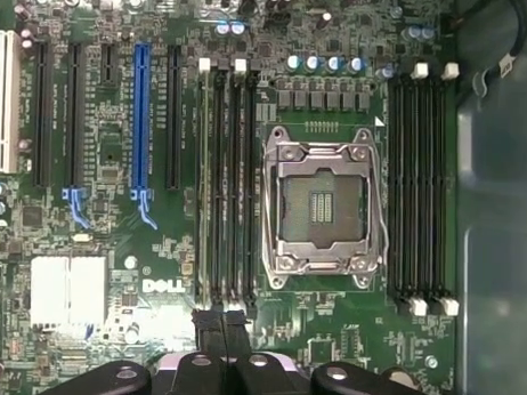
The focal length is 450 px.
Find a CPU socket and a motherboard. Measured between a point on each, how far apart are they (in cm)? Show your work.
CPU socket: pixel (322, 207), depth ≈ 28.7 cm
Motherboard: pixel (218, 144), depth ≈ 28.6 cm
Gap in the image plane ≈ 7.7 cm
Depth gap = 28.7 - 28.6 = 0.1 cm
Total distance = √(gap in the image plane² + depth gap²) = √(7.7² + 0.1²) = 7.7 cm
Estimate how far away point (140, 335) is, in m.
0.281
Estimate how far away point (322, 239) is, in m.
0.286
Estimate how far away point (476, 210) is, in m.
0.280
